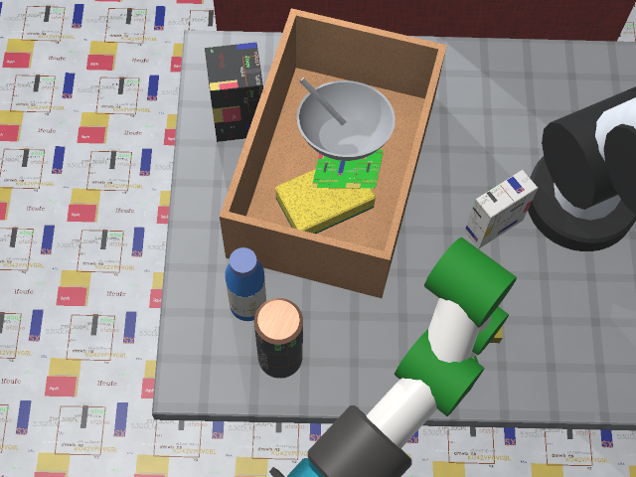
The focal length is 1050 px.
Along the viewing direction, how far away is the box at (500, 209)? Measure in m. Roughly is fine. Answer in a sentence.
Answer: Along the camera's viewing axis, the box at (500, 209) is 1.2 m out.
is the spot at pixel (255, 47) more distant from the lens than the spot at pixel (599, 29)
Answer: no
Quick sanity check: the bottle at (244, 283) more than 3 m out from the camera?
Answer: no
